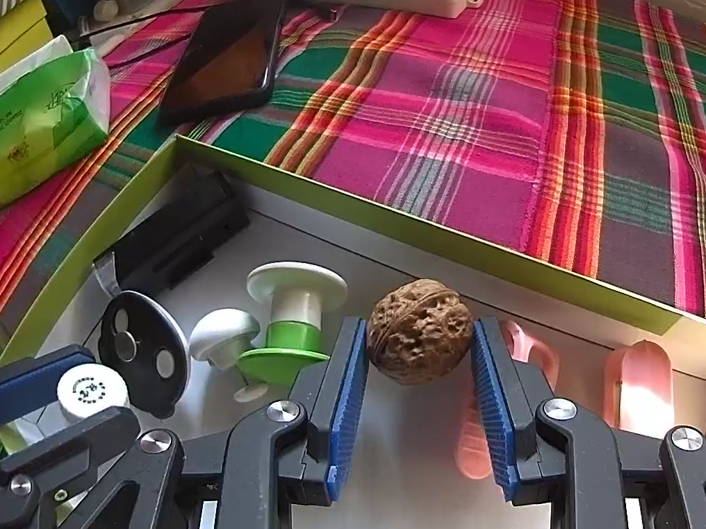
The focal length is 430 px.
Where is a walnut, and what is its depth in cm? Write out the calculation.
Pixel: (420, 328)
Edges: (380, 370), (456, 294)
Apparent span = √((456 - 380)² + (370 - 294)²) = 107 px
Physical span ≈ 2.9 cm
Distance from the camera = focal length × physical span / apparent span = 430 × 2.9 / 107 = 11.7 cm
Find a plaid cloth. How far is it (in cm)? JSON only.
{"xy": [566, 124], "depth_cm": 21.3}
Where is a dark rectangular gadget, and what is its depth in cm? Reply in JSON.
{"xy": [227, 64], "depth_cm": 24.4}
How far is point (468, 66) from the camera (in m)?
0.245
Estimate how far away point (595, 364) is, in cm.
13.3
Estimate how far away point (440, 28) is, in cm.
27.8
